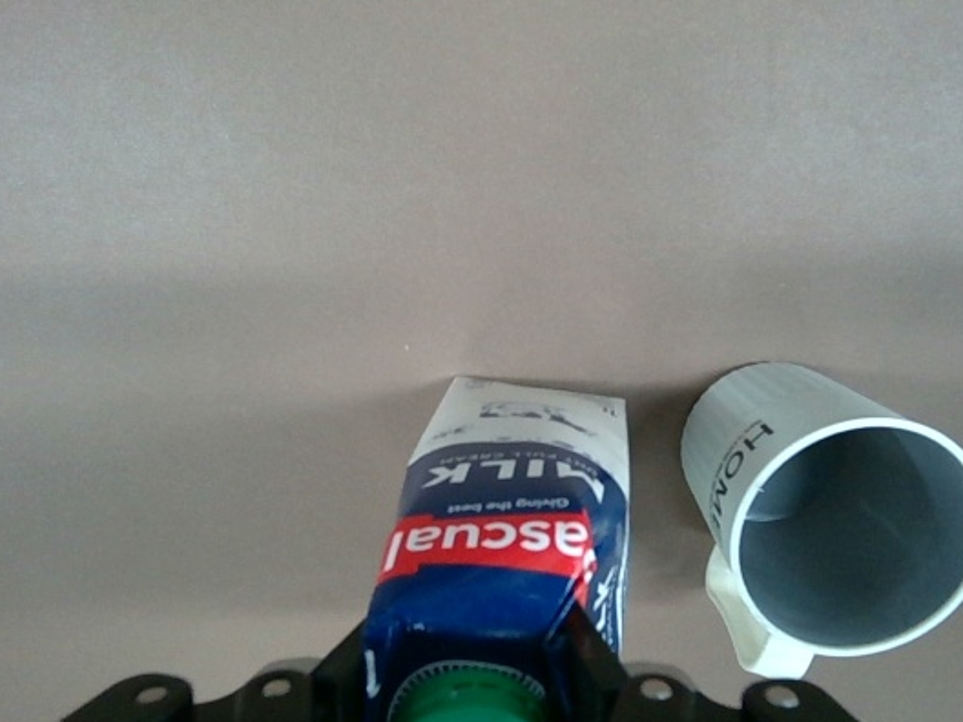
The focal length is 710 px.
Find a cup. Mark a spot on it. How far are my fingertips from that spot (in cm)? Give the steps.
Where the fingertips would meet: pixel (481, 656), depth ~ 16.4 cm
Cup: pixel (845, 513), depth ~ 28.9 cm
Ahead = object depth - fingertip depth = 28.9 - 16.4 = 12.5 cm
Right of the fingertips ~ 14.2 cm
Down from the fingertips ~ -1.1 cm
Straight-line distance = sqrt(ahead**2 + right**2 + down**2) = sqrt(12.5**2 + 14.2**2 + (-1.1)**2) = 18.9 cm
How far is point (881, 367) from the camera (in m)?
0.305
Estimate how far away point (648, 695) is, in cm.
11.2
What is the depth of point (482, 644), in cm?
12.3
